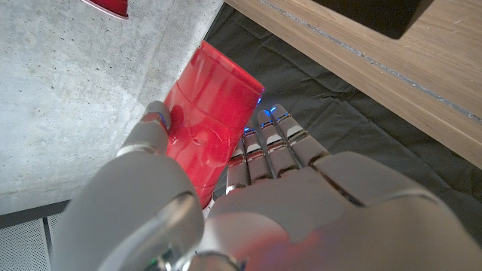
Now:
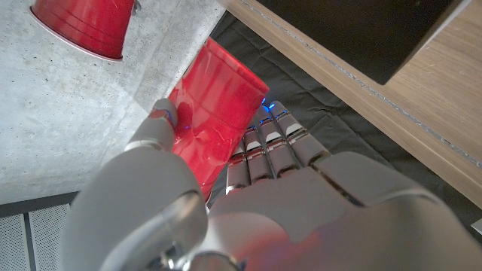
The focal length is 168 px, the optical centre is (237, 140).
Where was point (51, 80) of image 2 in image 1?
[57, 88]
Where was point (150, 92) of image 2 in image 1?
[153, 93]
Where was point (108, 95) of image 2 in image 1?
[112, 98]
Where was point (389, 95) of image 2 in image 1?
[404, 70]
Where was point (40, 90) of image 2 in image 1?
[47, 98]
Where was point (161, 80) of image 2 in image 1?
[163, 80]
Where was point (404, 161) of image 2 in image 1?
[423, 145]
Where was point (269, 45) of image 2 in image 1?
[270, 33]
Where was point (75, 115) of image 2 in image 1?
[83, 120]
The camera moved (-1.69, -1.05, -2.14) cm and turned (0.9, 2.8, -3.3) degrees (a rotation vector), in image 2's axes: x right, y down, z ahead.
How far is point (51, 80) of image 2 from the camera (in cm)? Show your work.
Match in image 1: (57, 88)
Lens distortion: small, but non-square pixels can throw off triangulation
Estimated depth ≈ 74.8 cm
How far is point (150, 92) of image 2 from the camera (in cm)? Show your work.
Match in image 1: (153, 93)
Lens distortion: small
Corrected for the turn = (153, 93) rotated by (-0.9, -2.8, 3.3) degrees = (146, 90)
Parallax in x = 146 − 150 = -4 px, too small to triangulate
Estimated depth ≈ 109.2 cm
